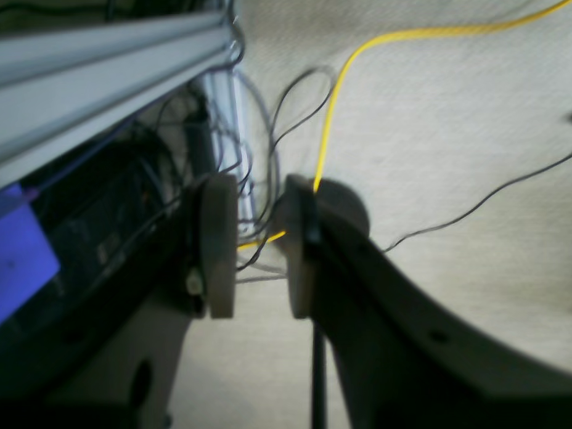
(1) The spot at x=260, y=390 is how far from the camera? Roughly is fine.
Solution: Its depth is about 122 centimeters.
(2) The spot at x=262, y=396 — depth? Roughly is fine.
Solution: About 124 centimeters from the camera.
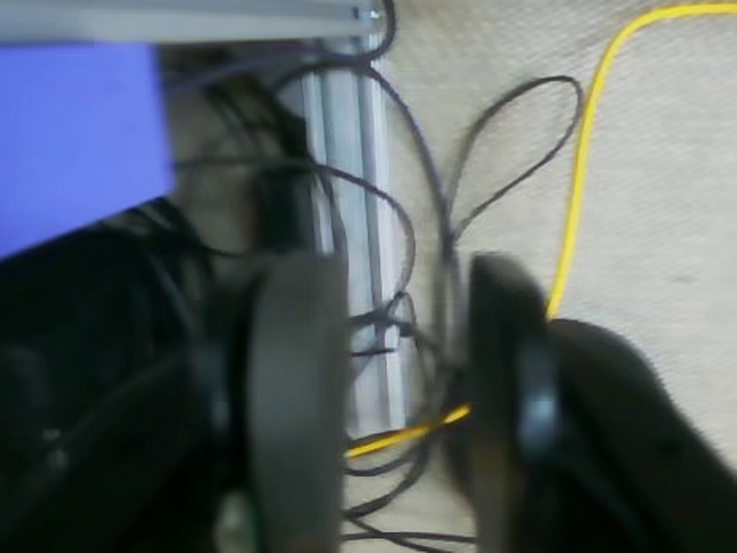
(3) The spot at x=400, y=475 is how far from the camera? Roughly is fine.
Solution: Its depth is about 90 centimeters.
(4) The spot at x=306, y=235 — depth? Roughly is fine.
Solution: About 82 centimeters from the camera.
